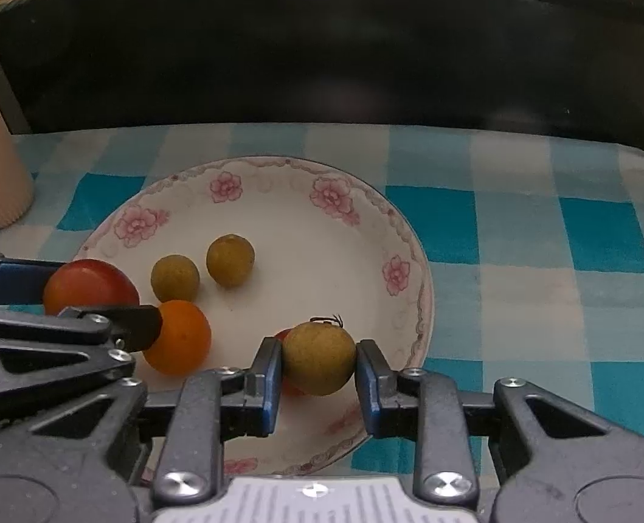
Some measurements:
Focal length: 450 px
Please estimate how far the spot at pixel (499,167) lies from the spot at pixel (322,300). Report lengths in inches.
That's roughly 6.0 inches.
Please report how much more distance separates the camera from the spot at pixel (229,133) than from the spot at pixel (499,167). Report lengths in inches.
Roughly 1.7 inches.
how far away is the spot at pixel (637,399) from the camera in this shot
Report lengths in inches.
Somewhere near 6.9 inches.
Along the viewing direction, how far away is the spot at pixel (322,300)? Report lengths in inches.
The depth is 8.7 inches.
The spot at pixel (210,314) is how far from the camera? Report lengths in inches.
Roughly 8.8 inches from the viewpoint.
If I'm looking through this camera, how far away is the spot at pixel (578,372)? Report lengths in inches.
The camera is 7.5 inches from the spot at pixel (578,372).
What's the camera's distance to the spot at pixel (273,441)? Report lengths in inches.
The spot at pixel (273,441) sits about 7.0 inches away.
